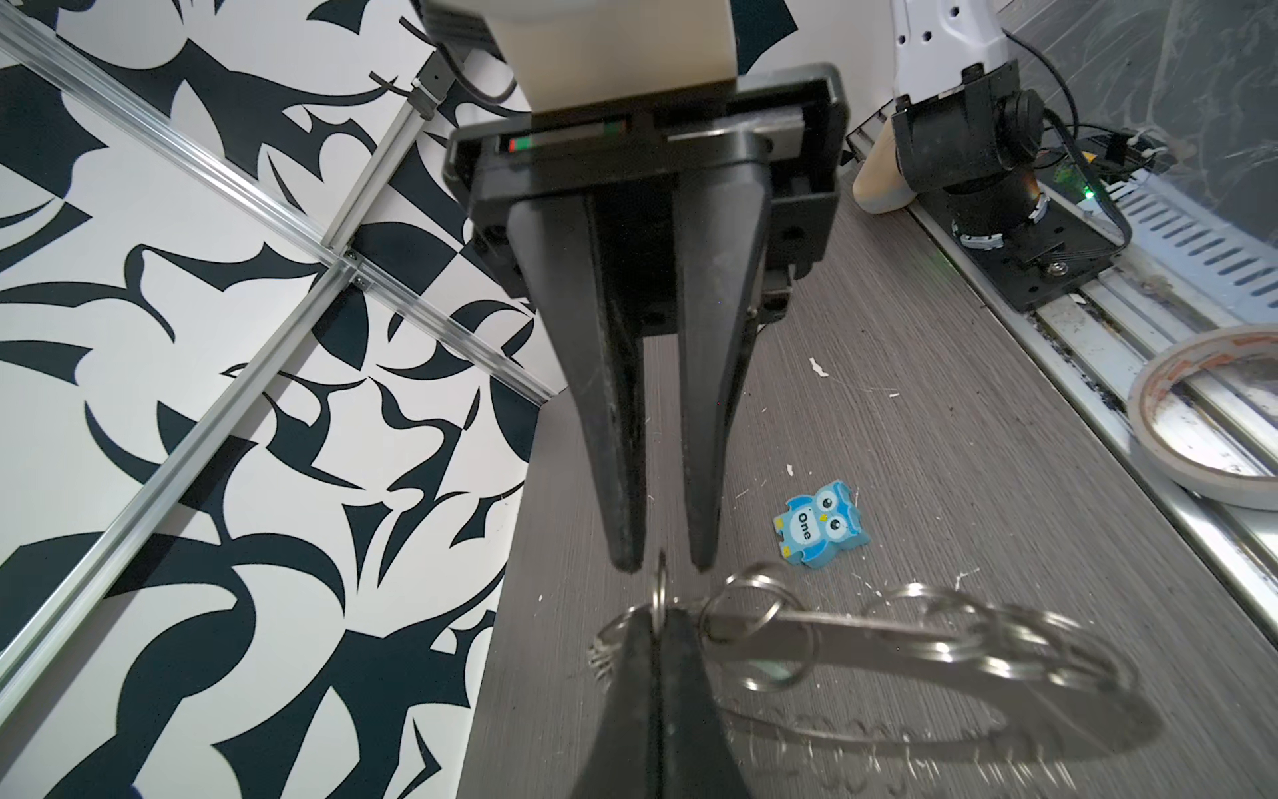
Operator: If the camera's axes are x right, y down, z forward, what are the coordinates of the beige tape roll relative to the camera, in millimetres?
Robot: (289, 49, 247)
